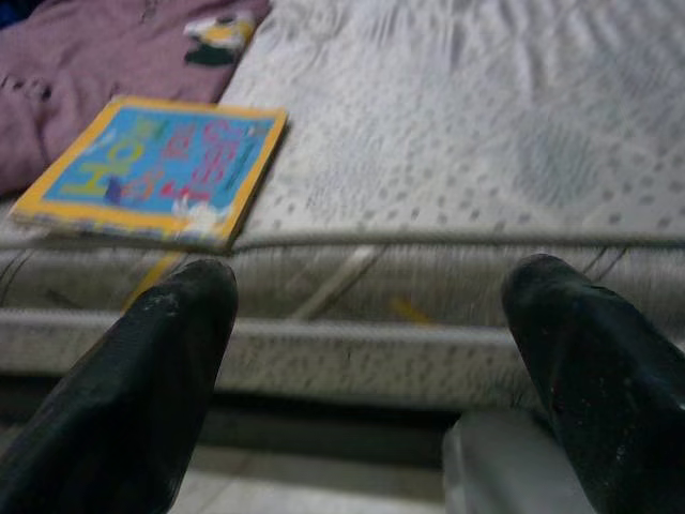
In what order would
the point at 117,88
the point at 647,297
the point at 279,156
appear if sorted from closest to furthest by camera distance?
1. the point at 647,297
2. the point at 279,156
3. the point at 117,88

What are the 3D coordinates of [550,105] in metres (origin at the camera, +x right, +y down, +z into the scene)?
(0.174, -0.129, 0.369)

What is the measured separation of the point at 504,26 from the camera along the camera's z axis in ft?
1.569

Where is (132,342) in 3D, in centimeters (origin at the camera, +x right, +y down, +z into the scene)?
(-3.0, 1.2, 6.2)

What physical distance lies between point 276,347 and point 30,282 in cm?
21.4

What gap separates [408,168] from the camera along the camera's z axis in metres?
0.348

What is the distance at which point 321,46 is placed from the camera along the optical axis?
1.724 ft

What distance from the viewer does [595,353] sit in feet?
0.220

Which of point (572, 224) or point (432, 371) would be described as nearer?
point (572, 224)

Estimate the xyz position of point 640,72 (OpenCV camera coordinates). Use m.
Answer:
(0.258, -0.162, 0.379)

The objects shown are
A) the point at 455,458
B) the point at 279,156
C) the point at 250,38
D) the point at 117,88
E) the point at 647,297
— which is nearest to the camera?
the point at 647,297

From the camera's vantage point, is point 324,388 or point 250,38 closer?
point 324,388

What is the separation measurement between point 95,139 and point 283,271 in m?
0.233

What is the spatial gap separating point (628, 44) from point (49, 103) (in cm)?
55.8

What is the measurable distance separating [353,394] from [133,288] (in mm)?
216

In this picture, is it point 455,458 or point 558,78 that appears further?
point 558,78

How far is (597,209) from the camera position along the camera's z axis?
0.289 meters

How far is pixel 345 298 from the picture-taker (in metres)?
0.318

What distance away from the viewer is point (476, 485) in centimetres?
28.4

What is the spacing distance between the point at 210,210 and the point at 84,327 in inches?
6.50

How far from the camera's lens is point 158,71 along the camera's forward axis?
1.629ft

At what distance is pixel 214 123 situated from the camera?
1.357ft

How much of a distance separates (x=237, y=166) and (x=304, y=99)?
4.95 inches
